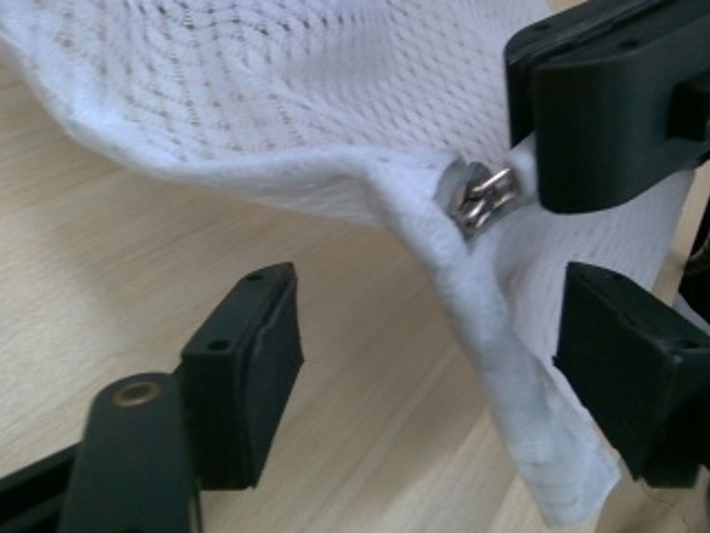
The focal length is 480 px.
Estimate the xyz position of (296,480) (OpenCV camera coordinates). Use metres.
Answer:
(-0.015, 0.057, 0.128)

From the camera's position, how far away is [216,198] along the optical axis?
0.483 ft

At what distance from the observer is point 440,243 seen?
3.81 inches

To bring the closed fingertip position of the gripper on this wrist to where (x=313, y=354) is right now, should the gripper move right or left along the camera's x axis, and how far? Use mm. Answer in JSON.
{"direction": "left", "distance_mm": 29}

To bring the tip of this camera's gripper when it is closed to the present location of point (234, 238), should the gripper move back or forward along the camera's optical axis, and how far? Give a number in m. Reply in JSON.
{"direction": "forward", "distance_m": 0.032}

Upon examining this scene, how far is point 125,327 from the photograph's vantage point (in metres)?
0.121

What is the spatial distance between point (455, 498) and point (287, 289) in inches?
4.01

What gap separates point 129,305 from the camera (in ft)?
0.406

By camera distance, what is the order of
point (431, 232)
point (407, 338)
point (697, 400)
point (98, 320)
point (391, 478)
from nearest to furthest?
point (697, 400)
point (431, 232)
point (98, 320)
point (391, 478)
point (407, 338)

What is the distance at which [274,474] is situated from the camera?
0.126 meters

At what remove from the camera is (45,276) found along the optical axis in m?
0.117

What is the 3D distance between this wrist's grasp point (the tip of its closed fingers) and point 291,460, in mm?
58

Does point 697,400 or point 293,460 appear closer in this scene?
point 697,400

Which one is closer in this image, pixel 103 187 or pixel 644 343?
pixel 644 343

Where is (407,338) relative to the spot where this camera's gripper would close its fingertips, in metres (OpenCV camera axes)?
(0.001, 0.017, 0.051)

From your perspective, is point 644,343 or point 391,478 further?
point 391,478

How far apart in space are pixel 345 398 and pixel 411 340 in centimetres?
3.3

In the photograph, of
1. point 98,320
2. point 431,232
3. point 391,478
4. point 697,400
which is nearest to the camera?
point 697,400

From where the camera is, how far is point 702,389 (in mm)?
64

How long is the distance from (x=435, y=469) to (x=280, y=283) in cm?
9.5

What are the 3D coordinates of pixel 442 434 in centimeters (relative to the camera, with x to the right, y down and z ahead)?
(2.9, 5.5, 15.6)

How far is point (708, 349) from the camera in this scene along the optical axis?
0.063 m

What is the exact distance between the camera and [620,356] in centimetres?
7.4

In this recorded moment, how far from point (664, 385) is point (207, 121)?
0.129 metres

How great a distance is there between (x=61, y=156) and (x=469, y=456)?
15.0cm

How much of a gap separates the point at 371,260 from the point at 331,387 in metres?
0.047

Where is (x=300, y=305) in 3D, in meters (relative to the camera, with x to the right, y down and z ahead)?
(-0.016, 0.012, 0.148)
